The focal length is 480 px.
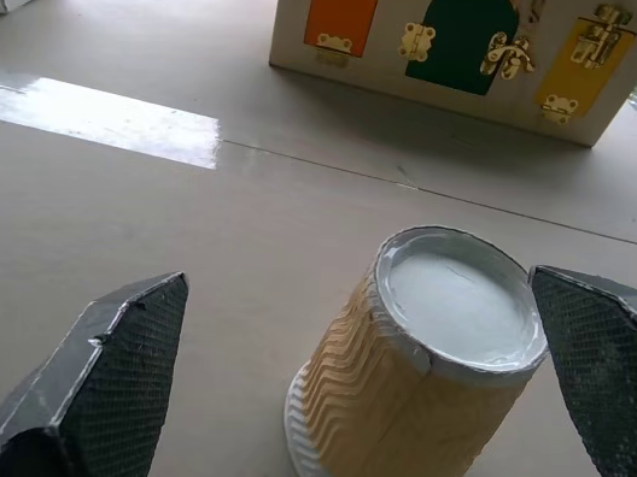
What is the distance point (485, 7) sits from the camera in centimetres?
35.5

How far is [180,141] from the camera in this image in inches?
11.38

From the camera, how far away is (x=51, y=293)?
0.625 feet

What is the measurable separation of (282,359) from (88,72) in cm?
26.3

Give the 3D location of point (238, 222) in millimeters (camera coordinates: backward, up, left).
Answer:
(-245, 8, 41)

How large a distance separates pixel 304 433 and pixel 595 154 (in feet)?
1.163

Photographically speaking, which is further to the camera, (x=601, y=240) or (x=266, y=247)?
(x=601, y=240)

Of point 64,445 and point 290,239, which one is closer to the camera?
point 64,445

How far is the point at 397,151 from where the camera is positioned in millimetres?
331

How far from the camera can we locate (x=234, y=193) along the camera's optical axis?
26.2 cm

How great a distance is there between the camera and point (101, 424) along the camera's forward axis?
0.064m

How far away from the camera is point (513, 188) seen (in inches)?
12.83

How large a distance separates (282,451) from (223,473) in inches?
0.83

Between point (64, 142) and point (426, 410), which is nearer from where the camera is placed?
point (426, 410)

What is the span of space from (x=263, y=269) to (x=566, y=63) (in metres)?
0.314

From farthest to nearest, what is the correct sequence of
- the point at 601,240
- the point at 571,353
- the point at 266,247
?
the point at 601,240 → the point at 266,247 → the point at 571,353

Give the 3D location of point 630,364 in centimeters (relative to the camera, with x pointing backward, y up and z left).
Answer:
(-7.0, -1.9, -4.6)

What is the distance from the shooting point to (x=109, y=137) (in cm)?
27.7

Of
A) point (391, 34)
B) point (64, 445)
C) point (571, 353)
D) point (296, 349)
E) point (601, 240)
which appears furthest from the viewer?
point (391, 34)

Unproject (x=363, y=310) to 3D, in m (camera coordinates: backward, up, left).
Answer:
(-0.127, -0.019, -0.012)

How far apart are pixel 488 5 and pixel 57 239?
33.4 cm

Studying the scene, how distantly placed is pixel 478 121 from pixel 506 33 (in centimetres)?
7.0

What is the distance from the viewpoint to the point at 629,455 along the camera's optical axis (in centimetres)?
7.0
